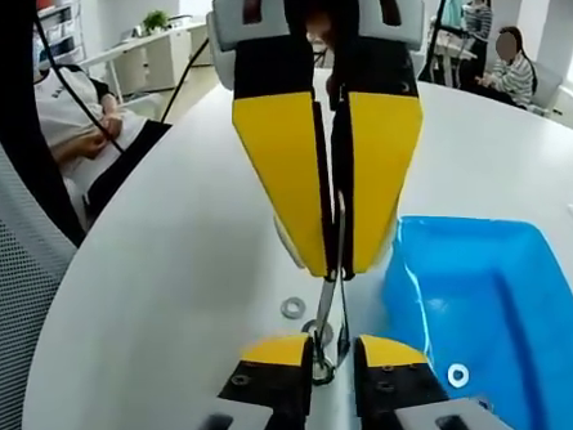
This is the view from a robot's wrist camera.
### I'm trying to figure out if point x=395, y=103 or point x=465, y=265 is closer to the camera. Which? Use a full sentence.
Of point x=395, y=103 and point x=465, y=265, the camera is closer to point x=395, y=103.

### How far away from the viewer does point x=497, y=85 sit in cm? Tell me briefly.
The camera's distance to point x=497, y=85 comes out to 134 centimetres.

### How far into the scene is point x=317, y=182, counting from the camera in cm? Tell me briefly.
The depth of point x=317, y=182 is 6 centimetres.

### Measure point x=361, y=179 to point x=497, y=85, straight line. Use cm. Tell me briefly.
The distance of point x=361, y=179 from point x=497, y=85 is about 215 centimetres.

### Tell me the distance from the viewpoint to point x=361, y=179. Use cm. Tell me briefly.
The camera sees point x=361, y=179 at a depth of 6 centimetres.

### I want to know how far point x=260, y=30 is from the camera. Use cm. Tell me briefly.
The distance from the camera to point x=260, y=30 is 7 centimetres.

